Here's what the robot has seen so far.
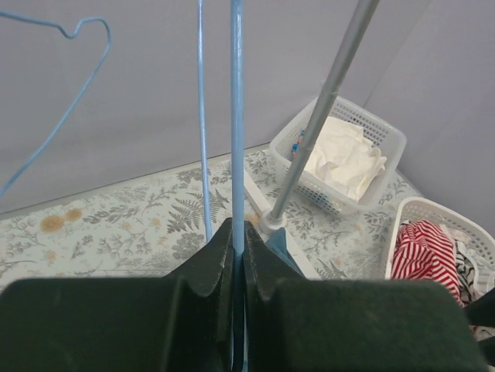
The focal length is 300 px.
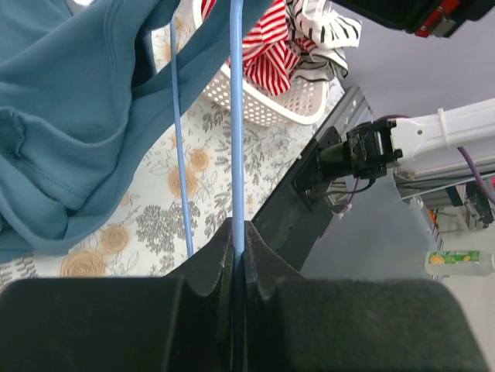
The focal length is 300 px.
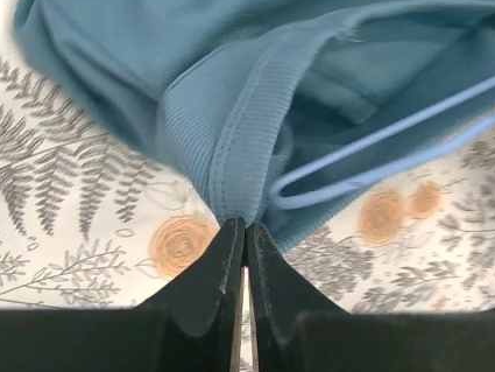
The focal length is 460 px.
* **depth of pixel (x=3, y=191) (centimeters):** 22
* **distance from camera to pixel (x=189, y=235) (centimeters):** 27
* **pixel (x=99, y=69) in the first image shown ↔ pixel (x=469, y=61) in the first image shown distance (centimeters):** 80
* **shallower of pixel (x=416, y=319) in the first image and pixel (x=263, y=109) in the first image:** pixel (x=416, y=319) in the first image
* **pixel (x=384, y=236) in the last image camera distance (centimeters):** 33
